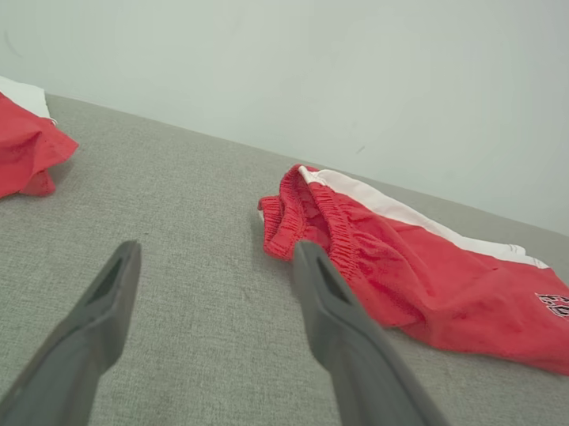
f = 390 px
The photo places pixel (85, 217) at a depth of 254 mm.
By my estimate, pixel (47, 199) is 255 mm from the camera.
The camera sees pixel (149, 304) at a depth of 221 mm.
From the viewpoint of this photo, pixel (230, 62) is 571 mm away.
